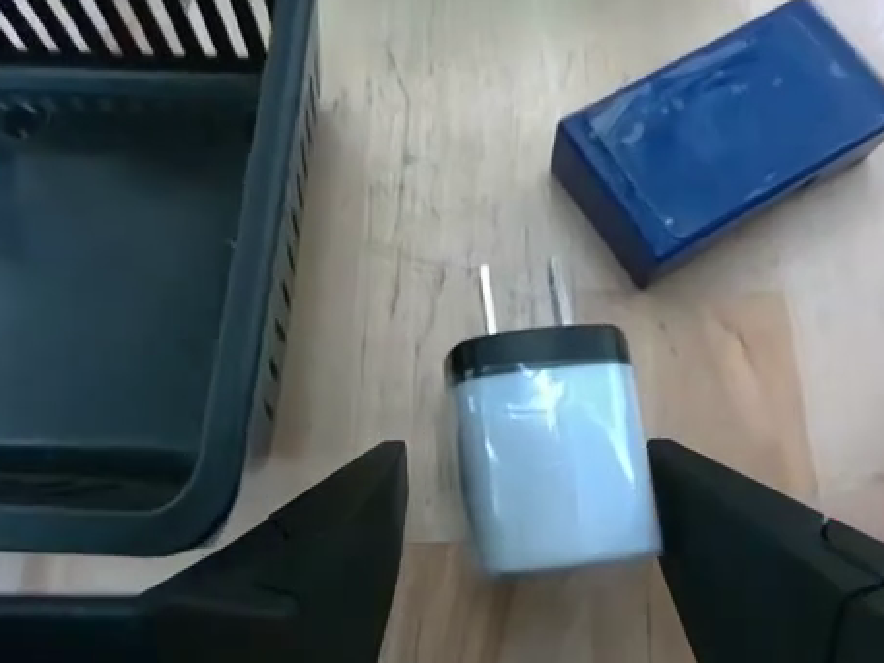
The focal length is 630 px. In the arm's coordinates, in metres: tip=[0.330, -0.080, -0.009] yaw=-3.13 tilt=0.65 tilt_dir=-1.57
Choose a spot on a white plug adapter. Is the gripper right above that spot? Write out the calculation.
White plug adapter: at (549, 470)
Where the gripper would land: (530, 463)
Error right in the image ~ 0.001 m
Error up in the image ~ -0.003 m
Image right, in the arm's axes = (cos(yaw), sin(yaw)) = (cos(-3.13), sin(-3.13)) = (-1.000, -0.012)
Image up, in the arm's axes = (-sin(yaw), cos(yaw)) = (0.012, -1.000)
Move = error right * image right + error up * image up = 0.001 * (-1.000, -0.012) + (-0.003) * (0.012, -1.000) = (-0.001, 0.003) m
Target = tip + move = (0.330, -0.080) + (-0.001, 0.003) = (0.329, -0.077) m
Distance to move = sqrt((-0.001)**2 + 0.003**2) = 0.003 m
Lined up (within 0.02 m)? 0.003 < 0.02, so yes
